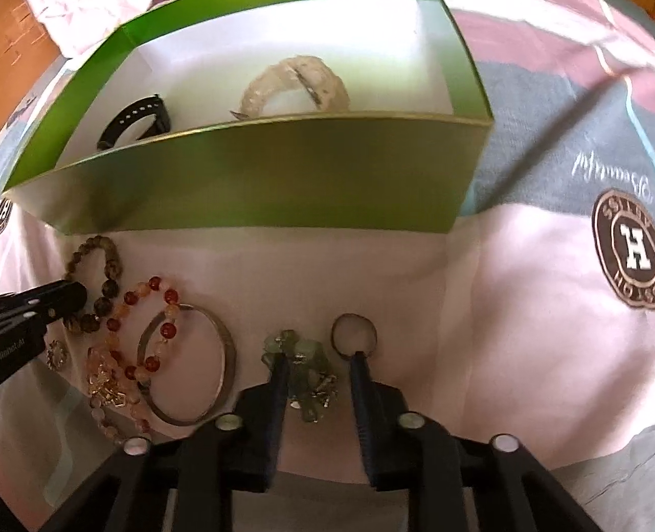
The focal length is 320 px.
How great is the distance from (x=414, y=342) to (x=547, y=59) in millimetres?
288

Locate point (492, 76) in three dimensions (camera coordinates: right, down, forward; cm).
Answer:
(12.4, -14.4, 18.3)

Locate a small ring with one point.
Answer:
[354, 334]

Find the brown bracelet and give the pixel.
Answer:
[93, 276]

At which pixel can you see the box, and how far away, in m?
(250,179), 0.117 m

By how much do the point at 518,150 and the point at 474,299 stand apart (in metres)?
0.10

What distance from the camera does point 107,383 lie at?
13.0 centimetres

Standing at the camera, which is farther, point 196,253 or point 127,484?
point 196,253

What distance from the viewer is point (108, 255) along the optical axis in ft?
0.54

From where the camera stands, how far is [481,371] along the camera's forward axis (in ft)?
0.39

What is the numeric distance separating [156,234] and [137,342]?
0.06 meters

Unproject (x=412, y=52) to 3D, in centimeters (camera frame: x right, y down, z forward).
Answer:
(6.7, -16.8, 20.0)

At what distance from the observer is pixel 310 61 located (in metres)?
0.14

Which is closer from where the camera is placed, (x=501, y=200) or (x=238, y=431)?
(x=238, y=431)

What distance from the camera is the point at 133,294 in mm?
154

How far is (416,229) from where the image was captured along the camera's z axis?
0.468 ft

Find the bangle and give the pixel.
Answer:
[193, 364]

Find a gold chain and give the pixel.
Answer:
(106, 391)

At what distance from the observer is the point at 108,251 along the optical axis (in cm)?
16.7

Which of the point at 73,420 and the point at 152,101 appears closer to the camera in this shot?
the point at 73,420

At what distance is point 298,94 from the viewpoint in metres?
0.19

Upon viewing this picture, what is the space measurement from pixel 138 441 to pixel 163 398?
0.264 feet
